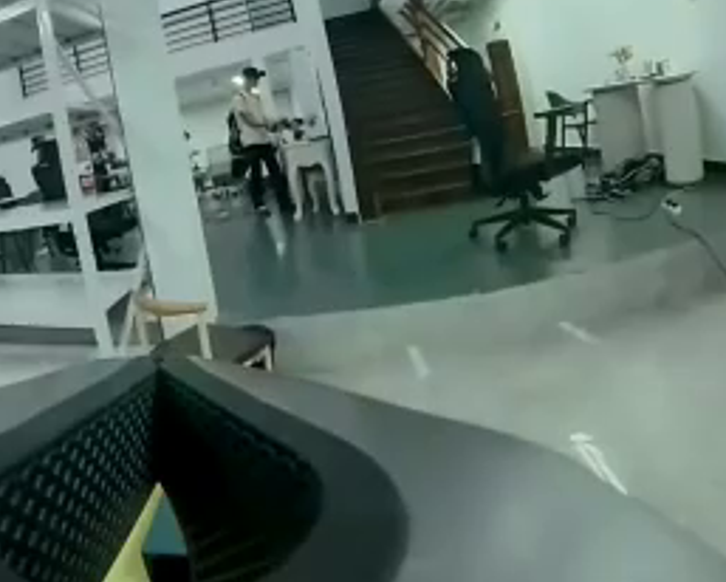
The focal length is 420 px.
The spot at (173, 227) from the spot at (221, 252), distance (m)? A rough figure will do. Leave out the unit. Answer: 1.36
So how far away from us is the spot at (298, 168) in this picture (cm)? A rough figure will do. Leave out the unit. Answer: 396
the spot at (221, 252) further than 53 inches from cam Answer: Yes.
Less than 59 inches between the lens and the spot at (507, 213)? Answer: No.
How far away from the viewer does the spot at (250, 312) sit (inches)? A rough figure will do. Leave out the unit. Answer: 82
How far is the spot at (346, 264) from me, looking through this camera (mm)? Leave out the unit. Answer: 2650
